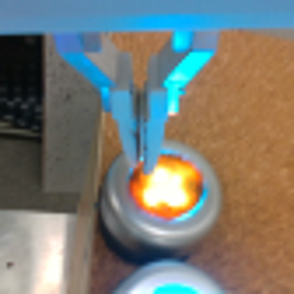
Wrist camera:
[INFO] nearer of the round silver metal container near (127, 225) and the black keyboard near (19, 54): round silver metal container
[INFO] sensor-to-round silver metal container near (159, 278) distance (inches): 7
